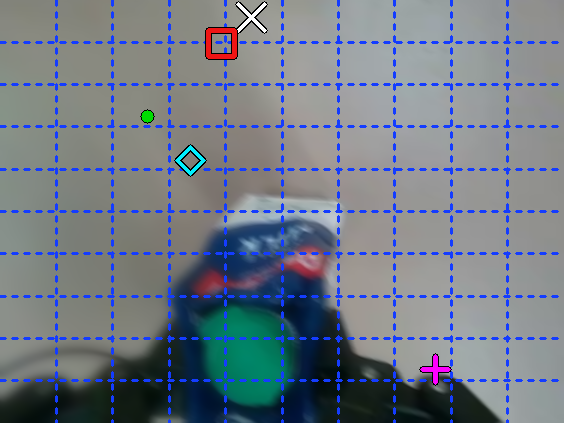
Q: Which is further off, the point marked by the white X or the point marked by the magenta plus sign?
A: The point marked by the magenta plus sign.
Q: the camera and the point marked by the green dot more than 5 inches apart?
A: Yes.
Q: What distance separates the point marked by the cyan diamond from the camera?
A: 12.1 inches.
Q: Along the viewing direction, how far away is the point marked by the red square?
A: 11.0 inches.
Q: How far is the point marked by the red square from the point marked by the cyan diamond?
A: 3.8 inches.
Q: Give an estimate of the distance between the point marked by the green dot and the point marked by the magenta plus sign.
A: 13.8 inches.
